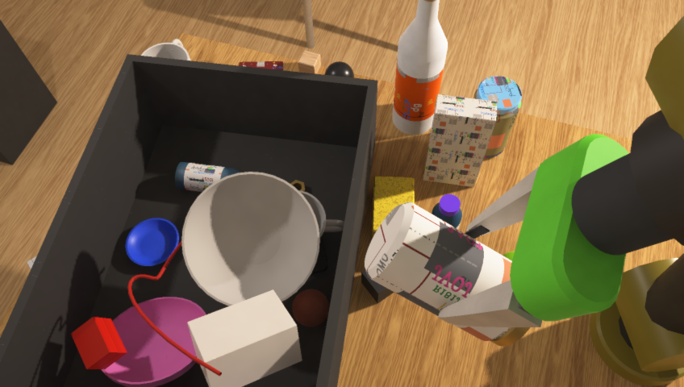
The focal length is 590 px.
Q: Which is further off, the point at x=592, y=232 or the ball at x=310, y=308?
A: The ball at x=310, y=308.
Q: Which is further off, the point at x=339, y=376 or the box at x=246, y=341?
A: The point at x=339, y=376.
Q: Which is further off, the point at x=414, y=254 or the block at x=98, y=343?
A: The block at x=98, y=343.
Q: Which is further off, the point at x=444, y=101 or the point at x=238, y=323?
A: The point at x=444, y=101.
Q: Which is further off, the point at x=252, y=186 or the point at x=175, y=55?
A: The point at x=175, y=55.
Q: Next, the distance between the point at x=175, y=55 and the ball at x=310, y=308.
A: About 540 mm.
